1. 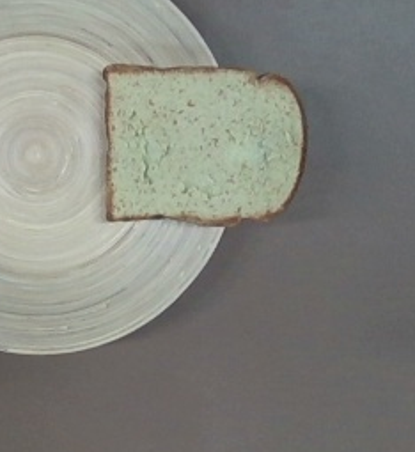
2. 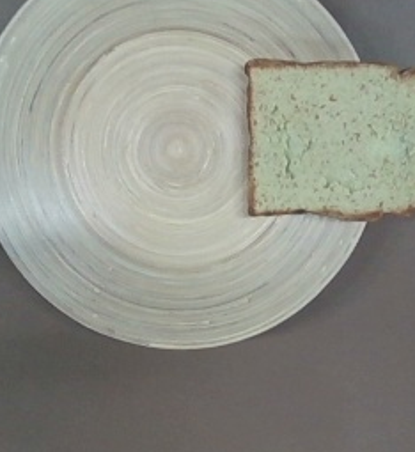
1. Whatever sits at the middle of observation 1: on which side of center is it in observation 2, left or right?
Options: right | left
right
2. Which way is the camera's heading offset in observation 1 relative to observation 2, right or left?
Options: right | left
right
